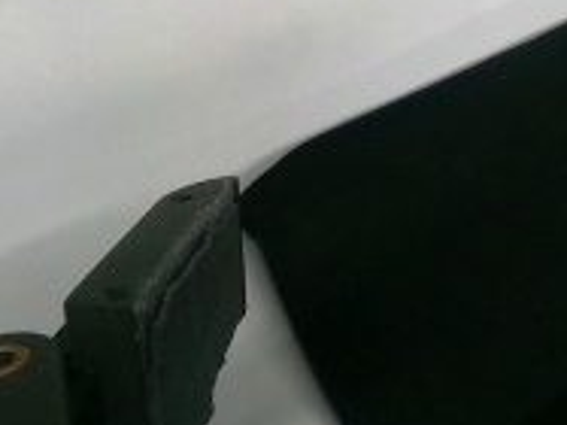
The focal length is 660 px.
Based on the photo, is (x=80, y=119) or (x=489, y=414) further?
(x=80, y=119)

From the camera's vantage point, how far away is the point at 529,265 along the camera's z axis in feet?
0.505

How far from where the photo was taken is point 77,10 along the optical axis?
0.175m

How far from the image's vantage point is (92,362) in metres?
0.073

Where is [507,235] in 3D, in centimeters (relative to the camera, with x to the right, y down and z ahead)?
(5.6, 0.6, 15.7)

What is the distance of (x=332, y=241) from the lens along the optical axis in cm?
15.4

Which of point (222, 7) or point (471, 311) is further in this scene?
point (222, 7)

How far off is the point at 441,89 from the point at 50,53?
0.098 meters

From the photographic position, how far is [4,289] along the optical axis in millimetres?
147

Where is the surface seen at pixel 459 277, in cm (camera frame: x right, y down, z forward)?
(4.2, 1.6, 15.2)

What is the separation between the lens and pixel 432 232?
0.513ft

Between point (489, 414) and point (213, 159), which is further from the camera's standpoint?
point (213, 159)

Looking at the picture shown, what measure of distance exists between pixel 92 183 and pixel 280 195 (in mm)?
42

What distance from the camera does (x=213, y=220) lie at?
0.316 ft

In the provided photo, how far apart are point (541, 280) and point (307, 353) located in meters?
0.059

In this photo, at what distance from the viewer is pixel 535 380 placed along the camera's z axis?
0.472ft

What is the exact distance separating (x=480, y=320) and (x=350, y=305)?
0.100 feet

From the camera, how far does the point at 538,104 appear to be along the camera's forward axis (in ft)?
0.563

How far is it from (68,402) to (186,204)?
0.037 metres

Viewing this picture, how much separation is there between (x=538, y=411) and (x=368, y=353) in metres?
0.040

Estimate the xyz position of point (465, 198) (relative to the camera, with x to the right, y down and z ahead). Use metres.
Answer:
(0.046, -0.003, 0.160)
